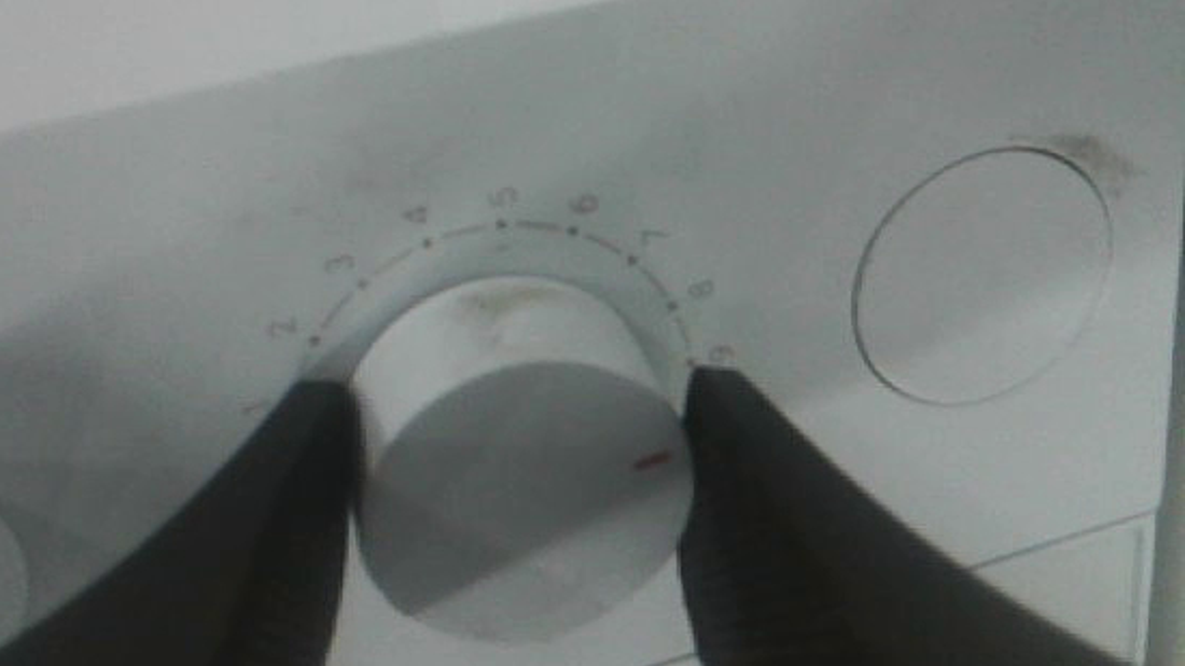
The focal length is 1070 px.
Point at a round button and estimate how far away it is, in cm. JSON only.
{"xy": [985, 266], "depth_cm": 13.0}
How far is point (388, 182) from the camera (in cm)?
10.8
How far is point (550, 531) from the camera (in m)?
0.107
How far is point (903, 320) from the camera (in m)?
0.130
